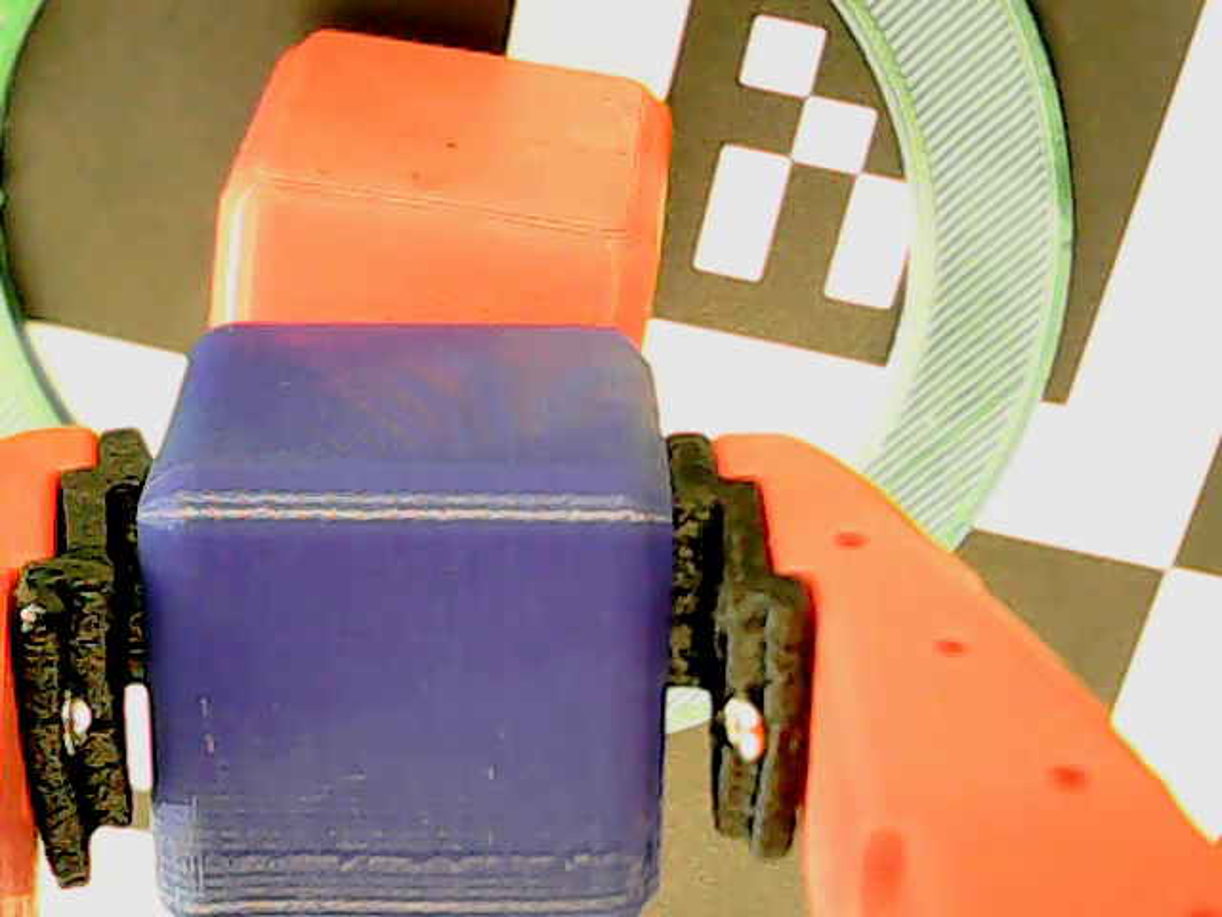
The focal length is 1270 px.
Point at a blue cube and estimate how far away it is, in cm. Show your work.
Position in the image: (405, 526)
Opposite edges: (147, 619), (667, 619)
Span in pixels = 667 − 147 = 520 px
Physical span ≈ 4.1 cm
Distance from the camera = focal length × physical span ÷ span in pixels = 1270 × 4.1 ÷ 520 = 10.0 cm
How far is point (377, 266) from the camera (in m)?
0.148
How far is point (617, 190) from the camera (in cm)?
15.3
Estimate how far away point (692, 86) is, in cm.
17.6
